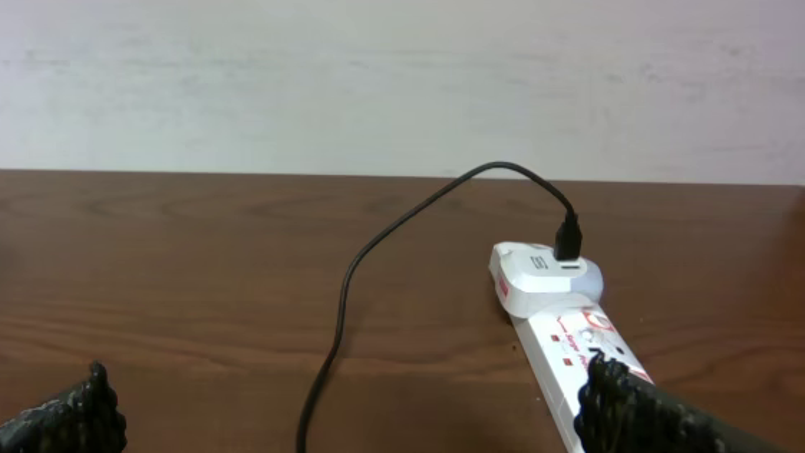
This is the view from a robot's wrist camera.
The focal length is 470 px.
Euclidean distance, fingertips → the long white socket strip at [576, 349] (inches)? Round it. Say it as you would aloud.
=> ten inches
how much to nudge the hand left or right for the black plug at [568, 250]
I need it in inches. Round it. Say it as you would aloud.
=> six inches right
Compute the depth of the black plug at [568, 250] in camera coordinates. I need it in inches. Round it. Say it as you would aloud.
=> thirteen inches
